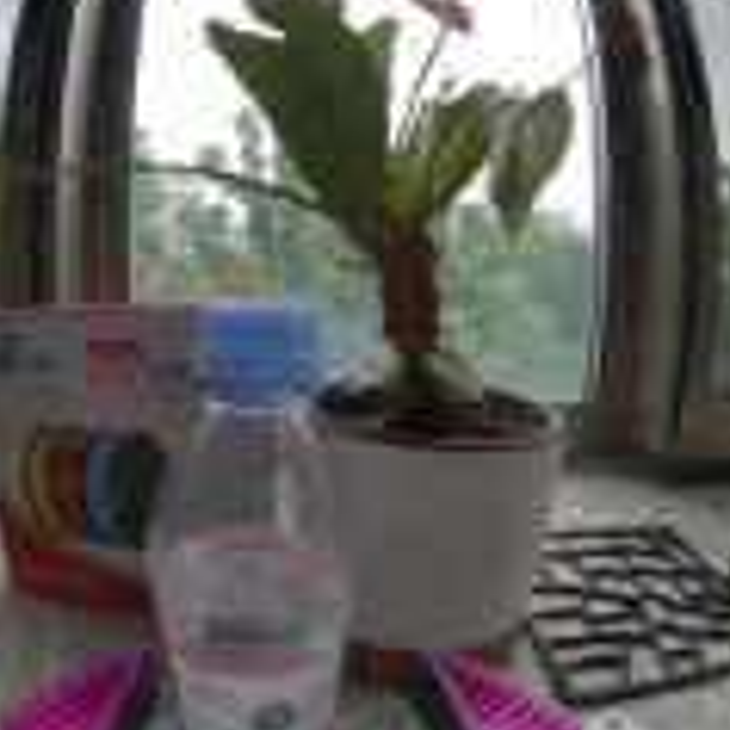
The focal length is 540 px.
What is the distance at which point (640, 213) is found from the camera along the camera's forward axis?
2.181 feet

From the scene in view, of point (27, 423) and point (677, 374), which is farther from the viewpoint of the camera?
point (677, 374)

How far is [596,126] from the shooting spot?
2.186ft

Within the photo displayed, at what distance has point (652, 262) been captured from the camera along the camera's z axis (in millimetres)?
652

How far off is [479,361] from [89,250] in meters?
0.517

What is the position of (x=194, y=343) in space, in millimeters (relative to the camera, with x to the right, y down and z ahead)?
(-96, -14, 300)

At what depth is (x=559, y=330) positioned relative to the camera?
2.354ft

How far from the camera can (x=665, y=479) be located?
682mm

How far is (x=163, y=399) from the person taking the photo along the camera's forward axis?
0.304 metres

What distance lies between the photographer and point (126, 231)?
0.623 metres

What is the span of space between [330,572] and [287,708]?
42mm

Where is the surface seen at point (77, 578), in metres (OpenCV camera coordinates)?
(-0.201, 0.147, 0.321)

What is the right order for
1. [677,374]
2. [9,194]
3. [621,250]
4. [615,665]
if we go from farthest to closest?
[621,250] > [677,374] > [9,194] > [615,665]

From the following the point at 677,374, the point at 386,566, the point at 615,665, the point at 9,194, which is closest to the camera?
the point at 386,566

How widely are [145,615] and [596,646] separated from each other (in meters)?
0.322

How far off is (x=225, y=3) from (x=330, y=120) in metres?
0.511

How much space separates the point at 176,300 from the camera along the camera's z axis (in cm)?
65.2

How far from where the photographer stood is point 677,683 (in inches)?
10.56

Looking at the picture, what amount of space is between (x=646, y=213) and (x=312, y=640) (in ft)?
2.390

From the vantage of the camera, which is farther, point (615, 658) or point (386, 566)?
point (615, 658)

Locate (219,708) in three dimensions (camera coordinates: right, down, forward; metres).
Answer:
(-0.037, 0.091, 0.120)

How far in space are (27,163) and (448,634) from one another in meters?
0.592
